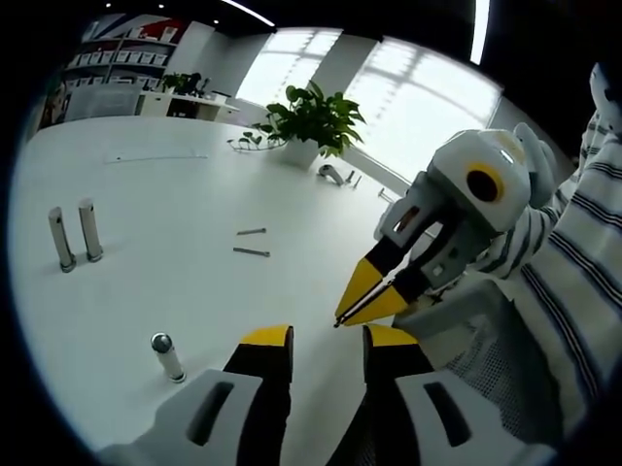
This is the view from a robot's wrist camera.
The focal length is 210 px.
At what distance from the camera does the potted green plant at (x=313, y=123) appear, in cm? About 70.3cm.
